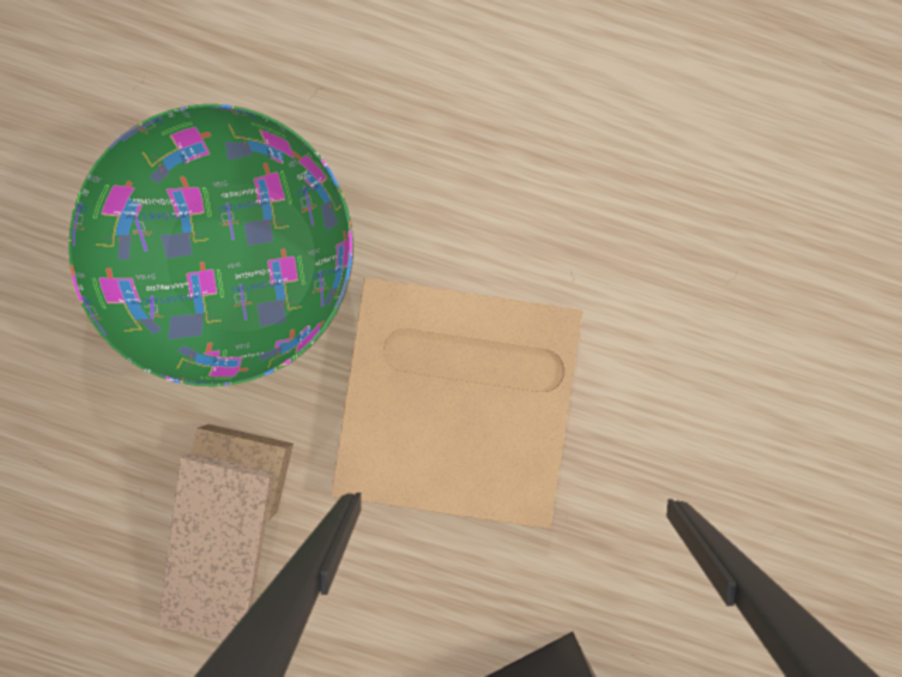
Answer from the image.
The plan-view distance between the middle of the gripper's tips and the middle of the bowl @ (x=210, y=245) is 17.1 centimeters.
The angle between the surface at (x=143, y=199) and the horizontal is 48 deg.
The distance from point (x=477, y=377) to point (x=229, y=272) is 16.8 centimeters.
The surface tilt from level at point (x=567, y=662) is 90 deg.
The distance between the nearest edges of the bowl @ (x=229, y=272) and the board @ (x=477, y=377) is 1.4 centimeters.
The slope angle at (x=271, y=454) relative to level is 1 deg.
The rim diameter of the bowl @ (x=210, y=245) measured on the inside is 15.2 centimeters.
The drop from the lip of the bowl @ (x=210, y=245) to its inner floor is 4.7 centimeters.
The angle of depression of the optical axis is 89 deg.
